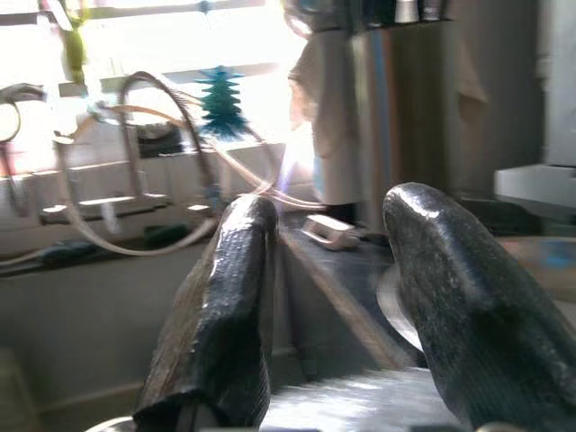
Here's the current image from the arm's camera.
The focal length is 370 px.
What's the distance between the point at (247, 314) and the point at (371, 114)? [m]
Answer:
Roughly 0.375 meters.
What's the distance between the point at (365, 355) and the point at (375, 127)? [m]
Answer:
Roughly 0.244 meters.
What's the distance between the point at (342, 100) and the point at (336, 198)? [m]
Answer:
Roughly 0.132 meters.
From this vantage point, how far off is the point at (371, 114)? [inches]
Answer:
Roughly 15.6 inches.
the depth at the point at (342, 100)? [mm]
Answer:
Roughly 462 millimeters.
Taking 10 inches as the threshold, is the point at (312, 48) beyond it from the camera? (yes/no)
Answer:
Yes.
